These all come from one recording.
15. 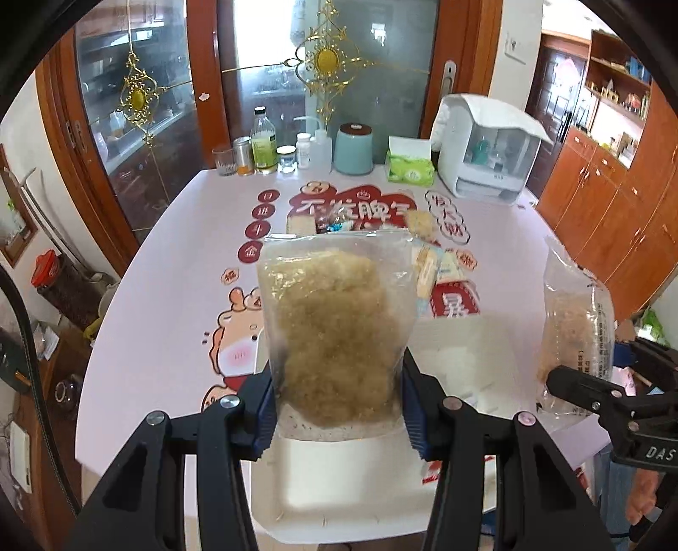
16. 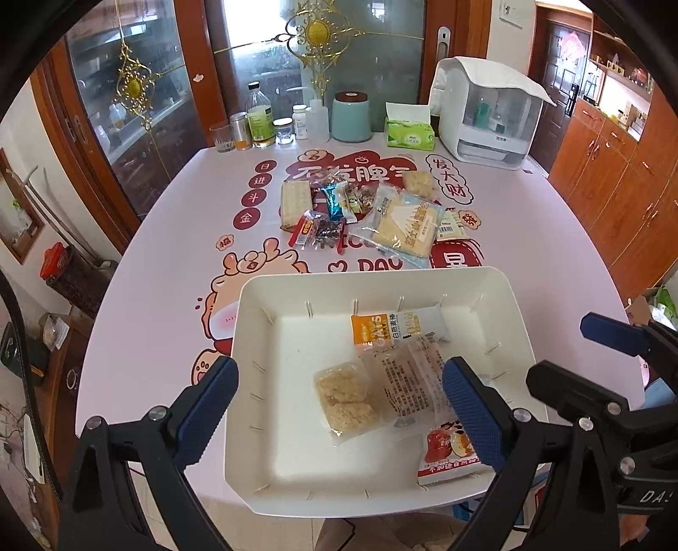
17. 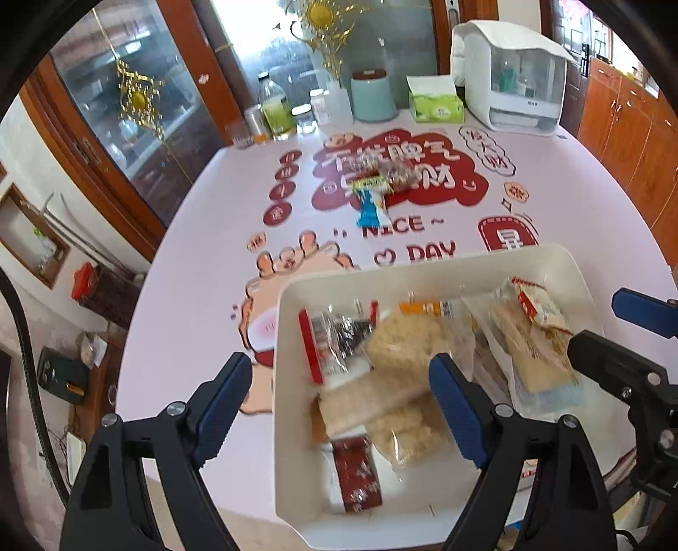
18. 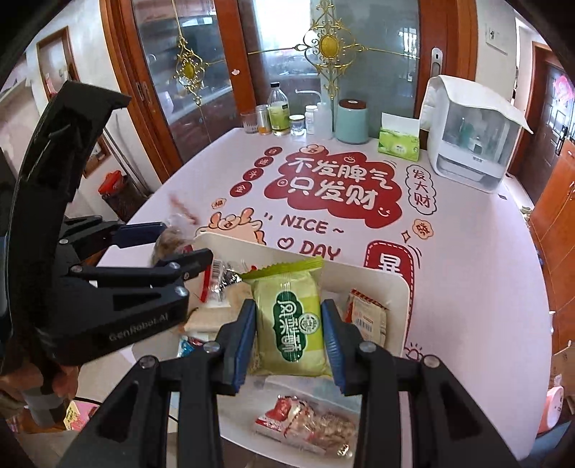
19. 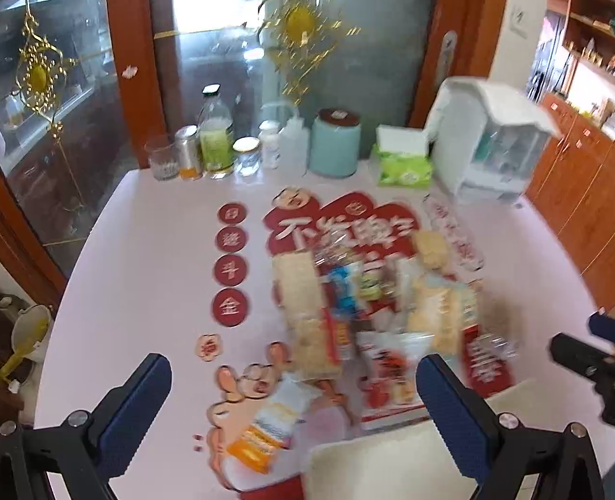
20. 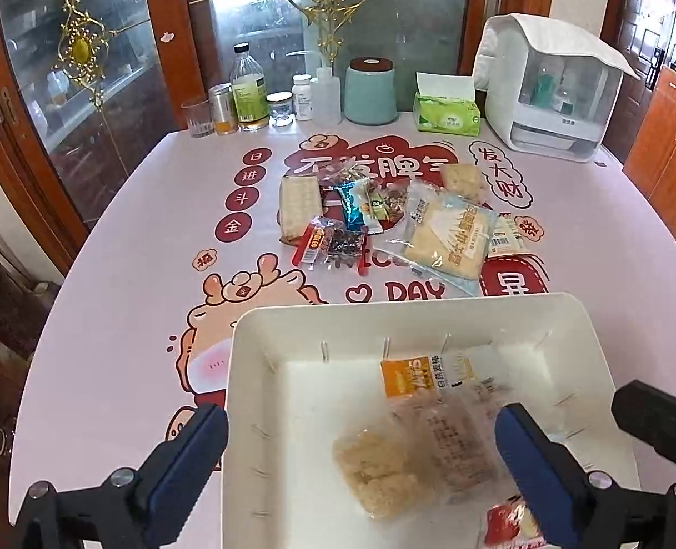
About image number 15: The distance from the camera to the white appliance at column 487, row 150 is 528 mm.
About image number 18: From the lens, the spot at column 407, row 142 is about 518 mm away.
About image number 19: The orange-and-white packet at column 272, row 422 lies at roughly 278 mm from the camera.
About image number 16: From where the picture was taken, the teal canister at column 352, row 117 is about 570 mm away.
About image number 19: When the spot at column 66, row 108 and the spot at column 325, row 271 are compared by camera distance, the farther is the spot at column 66, row 108.
